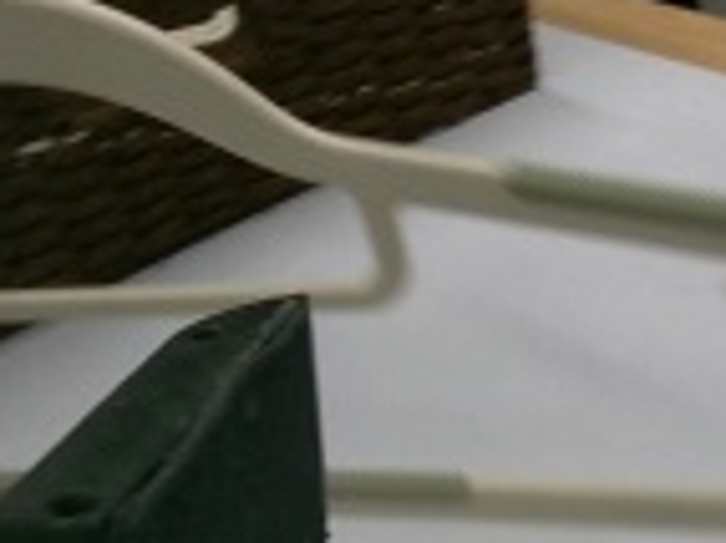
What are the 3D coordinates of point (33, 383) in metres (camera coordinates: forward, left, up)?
(0.445, 0.118, -0.042)

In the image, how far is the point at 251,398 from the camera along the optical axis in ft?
0.285

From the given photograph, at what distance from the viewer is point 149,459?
75 millimetres

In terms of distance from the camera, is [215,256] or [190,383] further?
[215,256]

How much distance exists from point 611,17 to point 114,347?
0.374m

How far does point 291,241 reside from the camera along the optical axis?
491 mm

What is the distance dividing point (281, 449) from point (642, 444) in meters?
0.257

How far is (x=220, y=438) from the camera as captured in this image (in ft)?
0.267

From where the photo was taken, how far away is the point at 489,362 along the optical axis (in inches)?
15.12

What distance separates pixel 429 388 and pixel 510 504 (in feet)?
0.253

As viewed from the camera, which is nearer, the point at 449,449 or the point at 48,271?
the point at 449,449

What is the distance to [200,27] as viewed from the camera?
1.534 feet

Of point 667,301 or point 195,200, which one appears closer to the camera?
point 667,301

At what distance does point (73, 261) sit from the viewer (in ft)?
1.555

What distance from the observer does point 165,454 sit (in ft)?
0.248

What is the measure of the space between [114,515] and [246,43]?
42.6 centimetres

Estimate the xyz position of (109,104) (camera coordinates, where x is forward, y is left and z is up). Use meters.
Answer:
(0.460, 0.094, 0.064)

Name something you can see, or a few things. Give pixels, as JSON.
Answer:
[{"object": "hanger", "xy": [693, 225]}]
